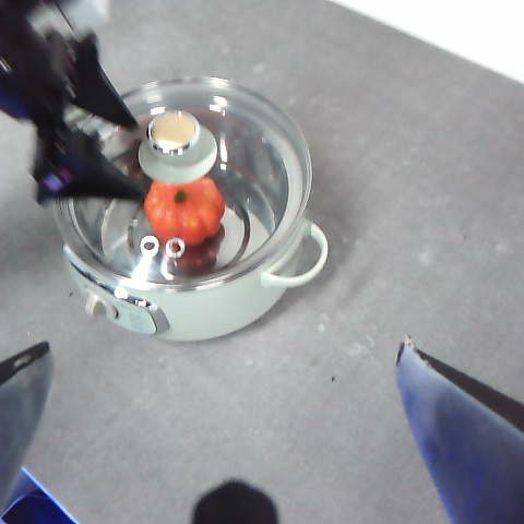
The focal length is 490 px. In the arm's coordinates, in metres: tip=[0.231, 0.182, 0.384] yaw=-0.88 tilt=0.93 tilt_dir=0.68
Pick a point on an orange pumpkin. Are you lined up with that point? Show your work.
Orange pumpkin: at (183, 211)
Going straight down, the gripper lands at: (215, 507)
Offset right in the picture: about -0.037 m
Offset up in the picture: about 0.244 m
Picture right, in the arm's axes = (cos(yaw), sin(yaw)) = (cos(-0.88), sin(-0.88)) = (0.637, -0.771)
Picture up, in the arm's axes = (-sin(yaw), cos(yaw)) = (0.771, 0.637)
Move = offset right * picture right + offset up * picture up = -0.037 * (0.637, -0.771) + 0.244 * (0.771, 0.637) = (0.165, 0.184) m
Target = tip + move = (0.231, 0.182) + (0.165, 0.184) = (0.396, 0.366) m
Length of the move = sqrt(0.165^2 + 0.184^2) = 0.247 m
Lined up (within 0.02 m)? 0.247 >= 0.02, so no
